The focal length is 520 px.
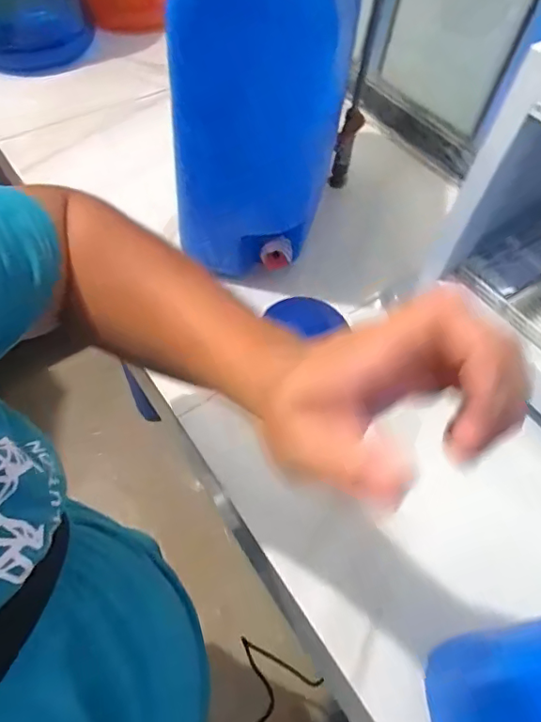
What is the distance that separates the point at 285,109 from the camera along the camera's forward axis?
539 millimetres

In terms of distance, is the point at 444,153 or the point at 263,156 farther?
the point at 444,153

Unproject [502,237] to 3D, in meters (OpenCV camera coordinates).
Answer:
(0.302, -0.165, 0.676)

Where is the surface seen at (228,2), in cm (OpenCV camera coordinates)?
(-3.6, -31.5, 41.7)

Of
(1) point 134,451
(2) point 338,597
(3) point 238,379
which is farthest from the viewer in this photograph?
(1) point 134,451

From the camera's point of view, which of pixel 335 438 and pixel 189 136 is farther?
pixel 189 136

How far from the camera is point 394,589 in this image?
0.540m

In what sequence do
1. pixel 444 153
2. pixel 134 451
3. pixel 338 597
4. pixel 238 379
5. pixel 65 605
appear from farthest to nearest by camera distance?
pixel 134 451 → pixel 444 153 → pixel 338 597 → pixel 65 605 → pixel 238 379

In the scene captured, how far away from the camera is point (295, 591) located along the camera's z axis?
53.7 centimetres

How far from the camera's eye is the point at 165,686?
15.77 inches

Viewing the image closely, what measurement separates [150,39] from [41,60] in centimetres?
22.5

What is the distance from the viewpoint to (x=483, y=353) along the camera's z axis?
190 millimetres

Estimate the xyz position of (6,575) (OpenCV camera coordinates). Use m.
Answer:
(-0.121, 0.096, 0.254)

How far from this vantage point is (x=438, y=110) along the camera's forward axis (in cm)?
83.1

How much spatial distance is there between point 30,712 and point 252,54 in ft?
1.706

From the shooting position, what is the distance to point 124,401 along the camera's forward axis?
1.539 m

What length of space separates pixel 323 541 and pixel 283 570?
0.051 m

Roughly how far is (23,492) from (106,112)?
0.849 m

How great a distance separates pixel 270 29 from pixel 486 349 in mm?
412

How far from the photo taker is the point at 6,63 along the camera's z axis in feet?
2.982

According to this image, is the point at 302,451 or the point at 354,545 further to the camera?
the point at 354,545

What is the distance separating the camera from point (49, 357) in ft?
4.839

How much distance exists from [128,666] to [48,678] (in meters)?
0.071
